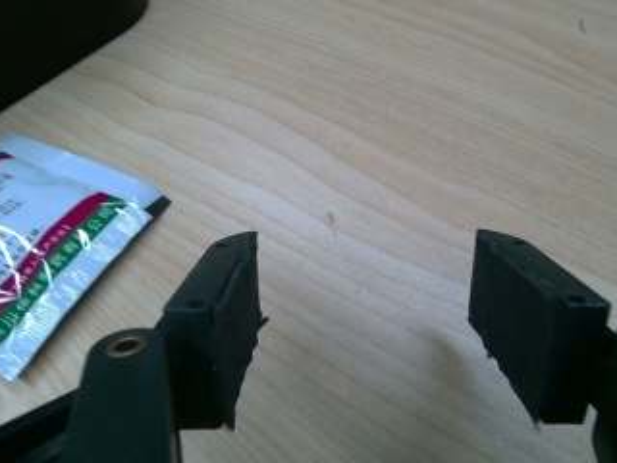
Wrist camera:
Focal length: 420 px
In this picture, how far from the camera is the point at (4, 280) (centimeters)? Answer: 12.8 cm
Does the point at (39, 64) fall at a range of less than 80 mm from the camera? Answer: Nope
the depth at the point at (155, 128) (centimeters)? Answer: 17.2 cm
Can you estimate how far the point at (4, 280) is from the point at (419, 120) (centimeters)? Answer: 15.0 cm
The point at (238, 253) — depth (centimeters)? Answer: 8.6 cm
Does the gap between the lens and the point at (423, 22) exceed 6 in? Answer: Yep
